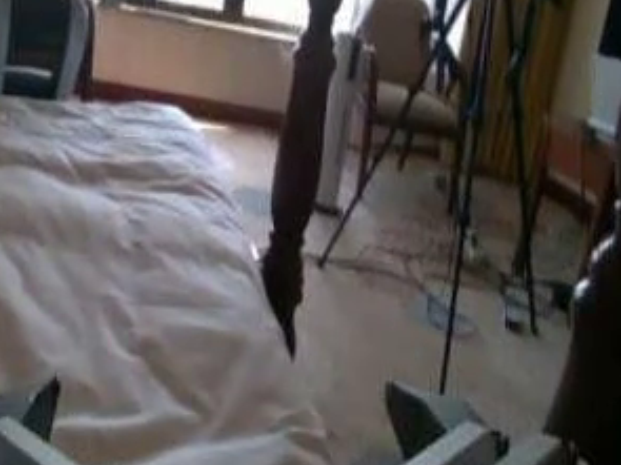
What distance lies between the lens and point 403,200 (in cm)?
412.1

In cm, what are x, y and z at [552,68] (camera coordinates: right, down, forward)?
(163.2, -86.1, 506.4)

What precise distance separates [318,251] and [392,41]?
1.574 m

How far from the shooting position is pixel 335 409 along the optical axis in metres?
2.061

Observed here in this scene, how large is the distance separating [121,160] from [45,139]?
0.172m

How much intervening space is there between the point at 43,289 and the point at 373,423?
1.395 metres

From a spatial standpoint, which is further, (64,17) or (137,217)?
(64,17)

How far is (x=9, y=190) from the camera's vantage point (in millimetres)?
1014

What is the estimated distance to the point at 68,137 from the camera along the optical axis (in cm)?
138.0

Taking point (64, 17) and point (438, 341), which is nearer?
point (64, 17)

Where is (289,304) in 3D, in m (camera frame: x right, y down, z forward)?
(-0.051, 0.114, 1.491)

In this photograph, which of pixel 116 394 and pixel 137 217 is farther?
pixel 137 217

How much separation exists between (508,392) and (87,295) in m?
1.868

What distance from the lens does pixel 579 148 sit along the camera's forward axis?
3.394 m

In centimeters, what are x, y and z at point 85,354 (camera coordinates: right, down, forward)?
(-24.7, 10.1, 72.7)

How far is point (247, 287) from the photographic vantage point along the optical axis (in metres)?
0.972

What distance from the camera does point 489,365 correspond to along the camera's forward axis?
8.453ft

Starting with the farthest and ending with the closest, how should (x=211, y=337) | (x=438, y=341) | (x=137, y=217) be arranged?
(x=438, y=341), (x=137, y=217), (x=211, y=337)

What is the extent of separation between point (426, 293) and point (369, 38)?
1300 mm

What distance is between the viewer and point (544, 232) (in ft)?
13.671

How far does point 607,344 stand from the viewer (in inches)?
23.30

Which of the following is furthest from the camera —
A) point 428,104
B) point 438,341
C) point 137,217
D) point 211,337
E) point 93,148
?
point 428,104

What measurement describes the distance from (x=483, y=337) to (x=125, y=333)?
7.016 feet
